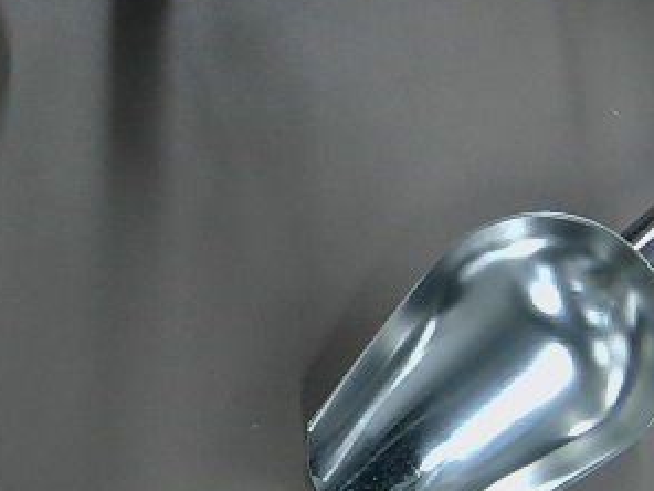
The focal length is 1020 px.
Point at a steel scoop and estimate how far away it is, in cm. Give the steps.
Location: (507, 377)
Opposite edges: (527, 212), (652, 424)
Apparent span = sqrt((652 - 527)**2 + (424 - 212)**2) = 246 px
Real span ~ 9.1 cm
Distance = focal length * real span / apparent span = 1020 * 9.1 / 246 = 37.7 cm
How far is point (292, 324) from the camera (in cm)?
42.3
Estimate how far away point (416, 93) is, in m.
0.44
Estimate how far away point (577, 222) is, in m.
0.39
